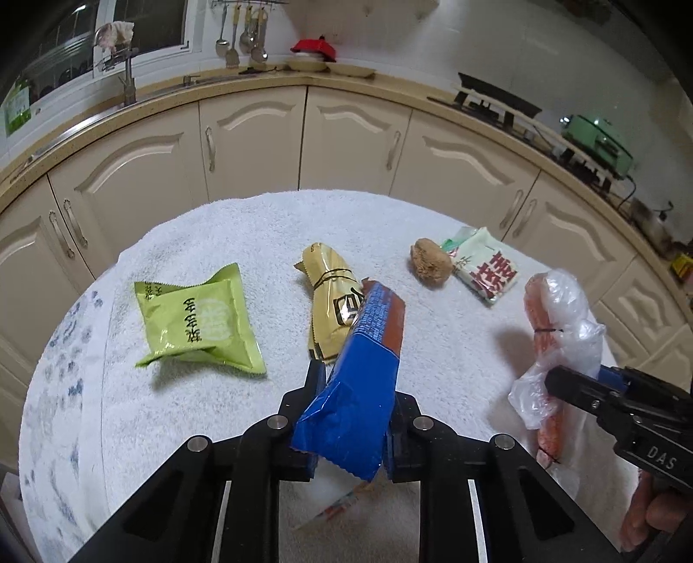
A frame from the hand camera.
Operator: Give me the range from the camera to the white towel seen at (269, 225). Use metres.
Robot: Seen from the camera, the white towel seen at (269, 225) lies at a depth of 0.22 m.
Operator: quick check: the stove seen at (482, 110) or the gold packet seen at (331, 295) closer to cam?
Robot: Of the two, the stove seen at (482, 110) and the gold packet seen at (331, 295), the one nearest the camera is the gold packet.
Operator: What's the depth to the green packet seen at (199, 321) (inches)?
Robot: The z-distance from the camera to the green packet seen at (199, 321) is 5 in.
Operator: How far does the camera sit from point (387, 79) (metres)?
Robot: From where the picture was taken, point (387, 79) is about 0.97 m away.
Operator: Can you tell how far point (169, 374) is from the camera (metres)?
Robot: Point (169, 374) appears at a camera distance of 0.13 m.
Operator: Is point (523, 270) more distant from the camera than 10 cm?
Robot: Yes
